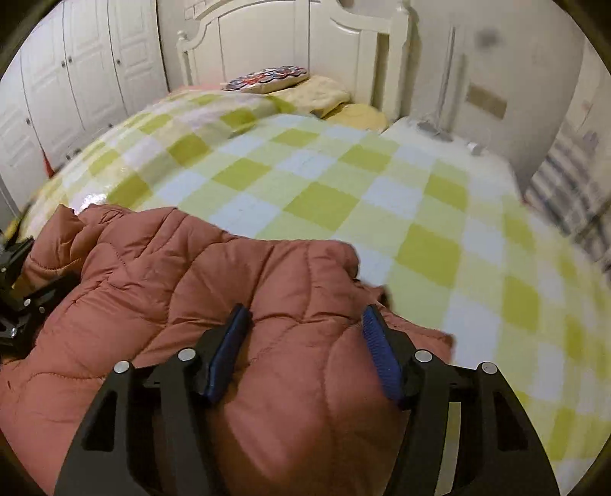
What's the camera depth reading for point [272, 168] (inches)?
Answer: 10.7
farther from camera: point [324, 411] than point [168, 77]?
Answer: no
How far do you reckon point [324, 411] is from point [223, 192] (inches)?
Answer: 9.3
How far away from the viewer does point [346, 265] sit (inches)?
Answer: 5.3
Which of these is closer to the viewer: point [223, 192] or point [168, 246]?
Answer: point [168, 246]
